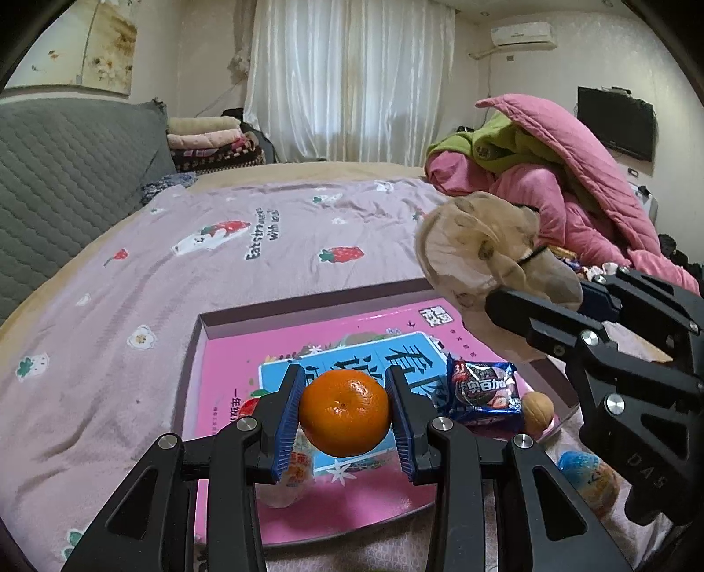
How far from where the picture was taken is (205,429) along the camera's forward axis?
176 mm

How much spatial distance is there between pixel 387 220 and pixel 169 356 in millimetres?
501

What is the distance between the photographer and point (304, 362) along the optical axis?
245 millimetres

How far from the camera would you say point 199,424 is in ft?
0.59

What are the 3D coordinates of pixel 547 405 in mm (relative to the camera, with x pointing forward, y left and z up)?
(154, -151, -78)

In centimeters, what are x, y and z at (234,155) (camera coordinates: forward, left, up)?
(150.4, 75.4, 97.4)

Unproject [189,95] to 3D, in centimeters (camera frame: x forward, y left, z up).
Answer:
(168.0, 149.5, 195.1)

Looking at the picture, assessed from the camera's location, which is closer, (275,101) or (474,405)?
(474,405)

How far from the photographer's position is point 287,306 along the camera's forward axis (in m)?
0.29

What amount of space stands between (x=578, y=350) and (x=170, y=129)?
201.6 centimetres

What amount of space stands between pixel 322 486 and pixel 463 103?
3542mm

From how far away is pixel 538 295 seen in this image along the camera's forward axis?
0.305 ft

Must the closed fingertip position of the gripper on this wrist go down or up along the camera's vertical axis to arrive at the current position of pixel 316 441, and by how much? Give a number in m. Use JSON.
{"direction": "down", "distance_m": 0.019}

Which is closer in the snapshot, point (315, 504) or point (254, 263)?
point (315, 504)

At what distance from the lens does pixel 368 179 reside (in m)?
0.92

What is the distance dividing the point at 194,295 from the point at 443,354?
0.32 meters

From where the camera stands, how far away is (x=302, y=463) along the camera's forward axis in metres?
0.13

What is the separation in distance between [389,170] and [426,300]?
44.71 inches

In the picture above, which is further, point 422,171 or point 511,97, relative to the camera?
point 422,171

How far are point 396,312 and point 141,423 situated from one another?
290 millimetres

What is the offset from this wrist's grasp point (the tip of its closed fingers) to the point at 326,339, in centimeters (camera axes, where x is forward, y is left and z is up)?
(14.2, 2.2, -0.3)

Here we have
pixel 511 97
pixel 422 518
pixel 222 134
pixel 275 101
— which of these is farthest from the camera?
pixel 275 101

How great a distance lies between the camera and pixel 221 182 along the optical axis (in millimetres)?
1032

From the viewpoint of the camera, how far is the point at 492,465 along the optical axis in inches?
2.42

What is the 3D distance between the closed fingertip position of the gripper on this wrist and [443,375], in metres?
0.13

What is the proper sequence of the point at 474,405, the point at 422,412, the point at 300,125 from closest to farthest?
1. the point at 422,412
2. the point at 474,405
3. the point at 300,125

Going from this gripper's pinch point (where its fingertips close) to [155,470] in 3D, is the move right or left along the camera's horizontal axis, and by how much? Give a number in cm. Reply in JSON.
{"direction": "left", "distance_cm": 5.3}
